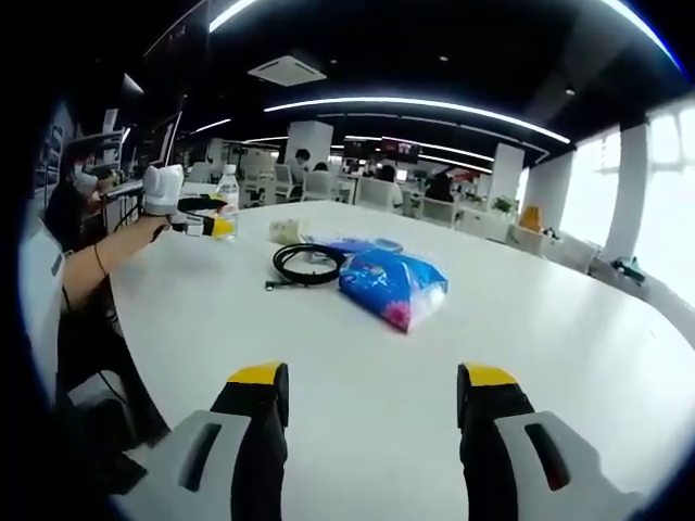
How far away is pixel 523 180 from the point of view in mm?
4324

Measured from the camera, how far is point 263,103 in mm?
4113

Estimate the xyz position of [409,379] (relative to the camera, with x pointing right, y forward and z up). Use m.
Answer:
(0.045, 0.212, -0.118)

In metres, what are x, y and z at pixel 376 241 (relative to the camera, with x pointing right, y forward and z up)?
(0.026, 0.582, 0.058)

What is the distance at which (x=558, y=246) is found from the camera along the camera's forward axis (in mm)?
2437

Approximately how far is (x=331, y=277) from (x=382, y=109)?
5.391 meters

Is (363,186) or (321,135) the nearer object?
(363,186)

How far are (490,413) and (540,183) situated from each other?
18.769 ft

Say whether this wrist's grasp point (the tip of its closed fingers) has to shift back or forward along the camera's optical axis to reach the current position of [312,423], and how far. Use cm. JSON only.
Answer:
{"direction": "forward", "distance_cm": 2.2}

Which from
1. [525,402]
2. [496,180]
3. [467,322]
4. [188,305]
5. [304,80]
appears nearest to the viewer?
[525,402]

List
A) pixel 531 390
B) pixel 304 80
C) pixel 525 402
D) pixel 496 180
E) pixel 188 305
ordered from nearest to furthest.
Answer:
pixel 525 402, pixel 531 390, pixel 188 305, pixel 304 80, pixel 496 180

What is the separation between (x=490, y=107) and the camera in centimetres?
317.5

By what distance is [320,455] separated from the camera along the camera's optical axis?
0.124 m

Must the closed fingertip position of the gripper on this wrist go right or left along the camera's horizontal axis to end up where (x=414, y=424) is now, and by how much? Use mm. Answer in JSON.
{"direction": "right", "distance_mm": 30}

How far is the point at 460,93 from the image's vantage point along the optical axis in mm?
3129

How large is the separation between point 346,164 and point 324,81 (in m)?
2.219

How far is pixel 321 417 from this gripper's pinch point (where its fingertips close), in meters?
0.091

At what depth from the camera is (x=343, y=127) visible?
5186 mm

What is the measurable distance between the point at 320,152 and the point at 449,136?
3.196m

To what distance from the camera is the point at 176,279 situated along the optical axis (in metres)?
0.293

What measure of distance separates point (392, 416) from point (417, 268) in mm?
201

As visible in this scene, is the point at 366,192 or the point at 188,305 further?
the point at 366,192

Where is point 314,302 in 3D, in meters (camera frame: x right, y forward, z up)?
(-0.073, 0.320, -0.054)

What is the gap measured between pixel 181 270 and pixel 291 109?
6130 millimetres

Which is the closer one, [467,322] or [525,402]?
[525,402]

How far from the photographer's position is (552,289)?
51.4 centimetres

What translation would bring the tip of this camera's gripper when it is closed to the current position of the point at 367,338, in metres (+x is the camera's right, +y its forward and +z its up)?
(-0.009, 0.138, -0.033)
